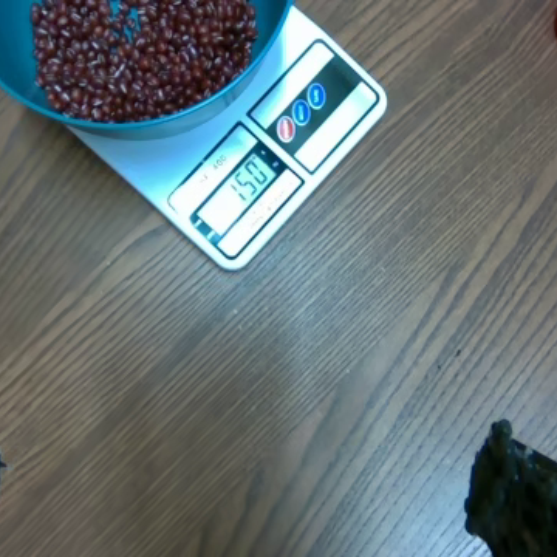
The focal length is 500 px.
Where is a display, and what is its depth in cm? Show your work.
Position in the image: (256, 175)
Edge pixels: (209, 224), (265, 162)
Size in the image = sqrt((265 - 209)^2 + (224 - 162)^2) = 84 px
Physical size ≈ 5.2 cm
Depth = focal length * physical size / size in the image = 500 * 5.2 / 84 = 31.0 cm
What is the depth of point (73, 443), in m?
0.317
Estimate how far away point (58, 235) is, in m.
0.328
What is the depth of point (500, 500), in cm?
8.7
